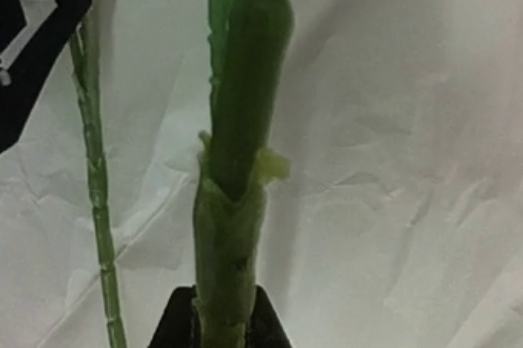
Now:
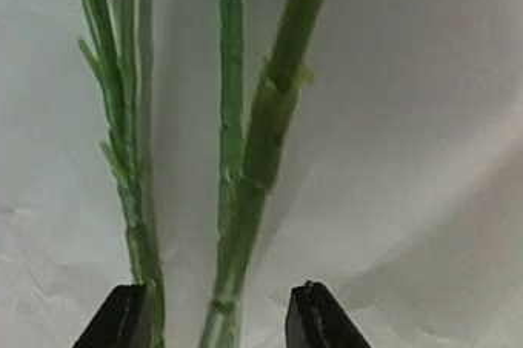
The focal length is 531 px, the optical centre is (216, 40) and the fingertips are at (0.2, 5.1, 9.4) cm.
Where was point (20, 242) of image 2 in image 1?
[22, 166]
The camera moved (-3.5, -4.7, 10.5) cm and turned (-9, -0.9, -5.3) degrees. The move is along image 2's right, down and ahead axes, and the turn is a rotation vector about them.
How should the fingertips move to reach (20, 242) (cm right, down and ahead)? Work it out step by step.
Match in image 1: (22, 166)
Lens distortion: significant, but it mostly cancels in the depth
Corrected for the turn = (22, 166) rotated by (9, 0.9, 5.3) degrees = (29, 63)
Shift in y = 63 − 242 = -179 px
Pixels from centre = 63 − 40 = 23 px
Depth = (focal length × move down − pixels from centre × move ahead) ÷ shift = (531 × (-4.7) − 23 × 10.5) ÷ (-179) = (-2495.7 − 241.5) ÷ (-179) = -2737.2 ÷ (-179) = 15.3 cm
Right of the camera ≈ -6.2 cm
Down from the camera ≈ 6.4 cm
From the fingertips = (right, down, depth) − fingertips = (-6.2, 6.4, 15.3) − (0.2, 5.1, 9.4) = (-6.4, 1.3, 5.9) cm
Is that point where the fingertips would close? no
